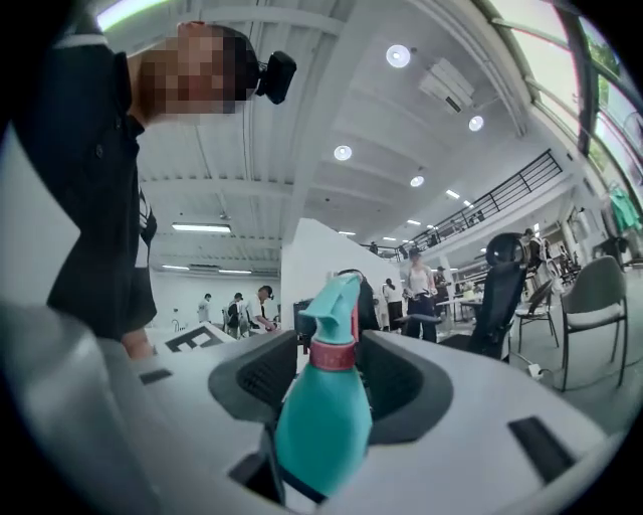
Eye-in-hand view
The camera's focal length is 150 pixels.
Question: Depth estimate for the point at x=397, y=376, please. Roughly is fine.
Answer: 0.05 m

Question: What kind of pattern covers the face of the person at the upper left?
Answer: blurred square pixel blocks

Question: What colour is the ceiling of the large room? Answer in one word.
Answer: white

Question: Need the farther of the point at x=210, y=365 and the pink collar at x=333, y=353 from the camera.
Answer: The pink collar at x=333, y=353

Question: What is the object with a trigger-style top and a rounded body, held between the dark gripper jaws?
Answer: a spray bottle

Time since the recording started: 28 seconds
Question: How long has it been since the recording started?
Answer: 28 seconds

